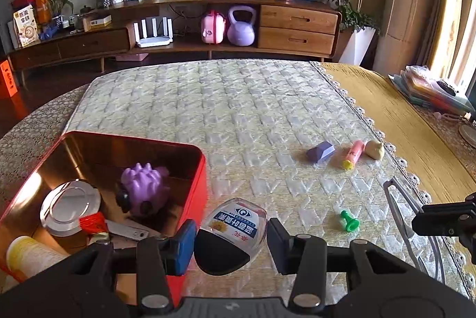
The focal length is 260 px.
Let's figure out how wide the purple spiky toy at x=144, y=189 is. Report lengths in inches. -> 2.0 in
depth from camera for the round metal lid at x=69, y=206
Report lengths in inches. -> 9.0 in
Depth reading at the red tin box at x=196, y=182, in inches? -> 8.8 in
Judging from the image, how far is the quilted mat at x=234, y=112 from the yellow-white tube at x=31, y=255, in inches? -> 13.4 in
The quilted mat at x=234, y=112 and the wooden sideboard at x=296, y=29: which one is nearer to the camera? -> The quilted mat
